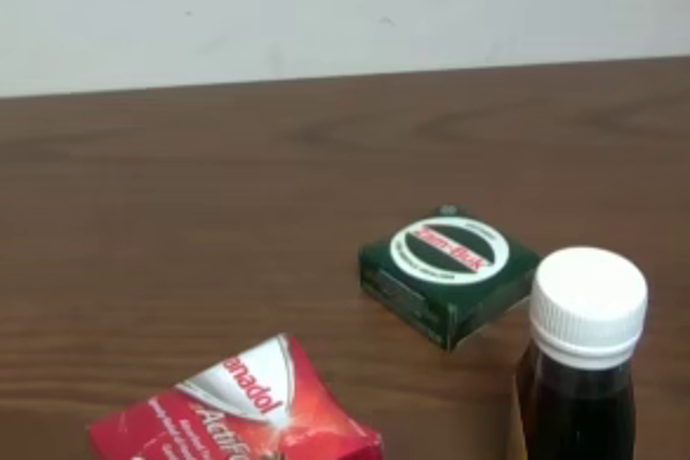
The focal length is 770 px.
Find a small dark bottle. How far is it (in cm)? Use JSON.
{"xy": [571, 435], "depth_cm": 21.7}
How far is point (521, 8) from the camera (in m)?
0.586
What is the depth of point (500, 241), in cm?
36.5
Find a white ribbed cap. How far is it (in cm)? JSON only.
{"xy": [587, 286], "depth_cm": 20.7}
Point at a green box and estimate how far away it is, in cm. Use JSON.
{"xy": [446, 270], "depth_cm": 35.7}
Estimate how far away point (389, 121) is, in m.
0.548
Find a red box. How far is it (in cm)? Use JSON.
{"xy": [236, 458], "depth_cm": 26.2}
